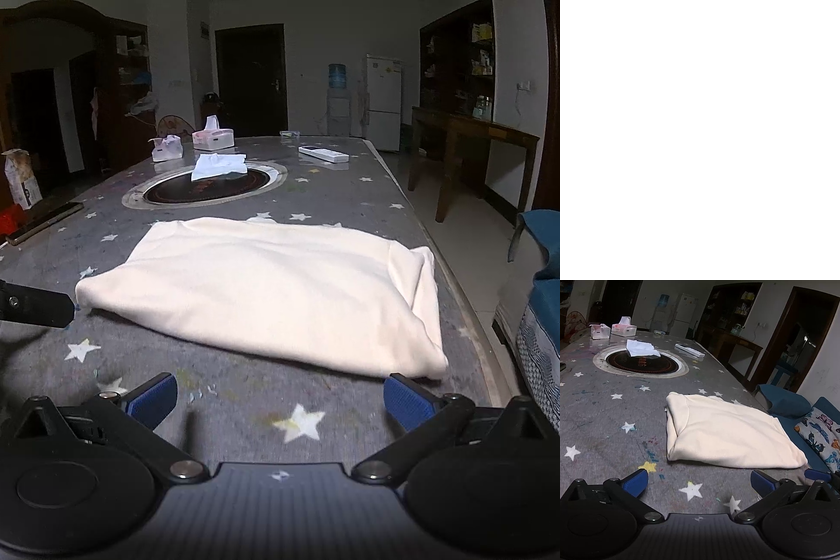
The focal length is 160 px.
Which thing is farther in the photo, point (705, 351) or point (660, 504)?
point (705, 351)

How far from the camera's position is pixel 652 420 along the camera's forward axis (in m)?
0.254

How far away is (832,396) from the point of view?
1286mm

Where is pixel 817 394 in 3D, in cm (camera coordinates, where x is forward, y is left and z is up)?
(146.6, -134.5, 31.5)

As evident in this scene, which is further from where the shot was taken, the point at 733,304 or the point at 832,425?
the point at 733,304

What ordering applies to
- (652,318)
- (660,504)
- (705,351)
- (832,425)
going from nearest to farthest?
(660,504) → (705,351) → (832,425) → (652,318)

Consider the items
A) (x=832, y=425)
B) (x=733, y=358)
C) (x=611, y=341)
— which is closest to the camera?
(x=611, y=341)

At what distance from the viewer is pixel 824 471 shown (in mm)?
879

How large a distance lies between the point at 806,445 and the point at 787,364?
2363 millimetres

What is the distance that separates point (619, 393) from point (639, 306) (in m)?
4.717

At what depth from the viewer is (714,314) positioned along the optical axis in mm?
3652

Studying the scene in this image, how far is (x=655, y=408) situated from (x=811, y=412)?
1581 mm

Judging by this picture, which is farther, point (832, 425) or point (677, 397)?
point (832, 425)

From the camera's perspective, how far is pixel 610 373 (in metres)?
0.335

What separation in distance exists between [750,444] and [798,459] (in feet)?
0.403

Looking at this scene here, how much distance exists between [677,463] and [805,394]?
196.3cm

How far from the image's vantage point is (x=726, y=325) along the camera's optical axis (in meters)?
3.434

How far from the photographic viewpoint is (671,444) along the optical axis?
0.715 ft

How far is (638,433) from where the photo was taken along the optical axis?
0.220 m

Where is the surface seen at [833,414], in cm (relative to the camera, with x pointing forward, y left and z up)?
(116.5, -131.4, 9.0)

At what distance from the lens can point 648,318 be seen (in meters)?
3.764

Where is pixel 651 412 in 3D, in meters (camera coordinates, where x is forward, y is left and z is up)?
(0.269, 0.084, 0.014)

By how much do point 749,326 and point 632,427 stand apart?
119.46 inches
